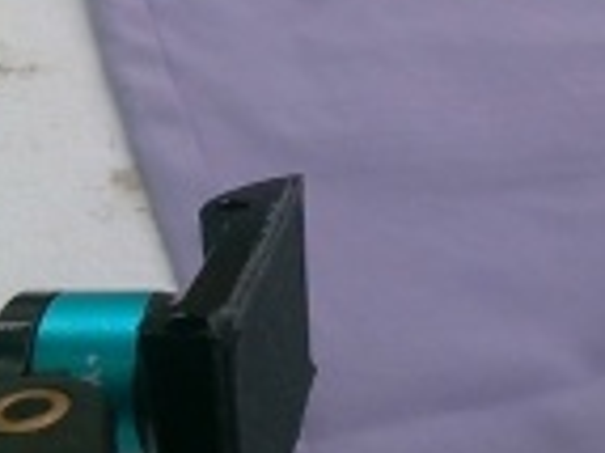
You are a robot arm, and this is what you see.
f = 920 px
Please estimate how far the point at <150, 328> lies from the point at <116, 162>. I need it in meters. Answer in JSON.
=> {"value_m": 0.13}
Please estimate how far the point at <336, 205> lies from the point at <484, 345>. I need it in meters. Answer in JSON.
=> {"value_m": 0.05}
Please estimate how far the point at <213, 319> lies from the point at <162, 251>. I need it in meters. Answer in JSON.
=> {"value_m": 0.11}
